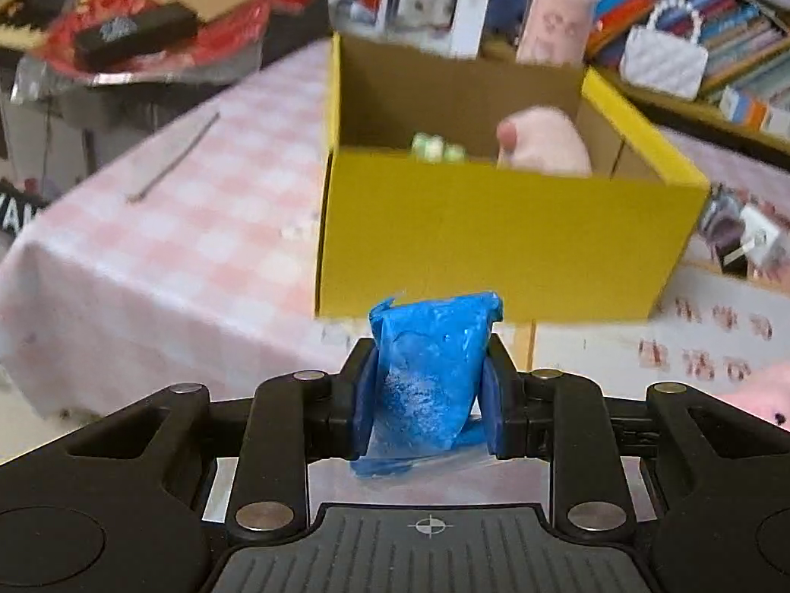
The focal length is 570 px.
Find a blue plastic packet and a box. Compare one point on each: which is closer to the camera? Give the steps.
Blue plastic packet: at (429, 345), depth ≈ 12.8 cm
Box: at (593, 249), depth ≈ 34.9 cm
Compare the depths: 12.8 < 34.9
Closer: blue plastic packet
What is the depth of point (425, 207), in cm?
31.2
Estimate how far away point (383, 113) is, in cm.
50.4
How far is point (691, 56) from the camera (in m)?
0.766
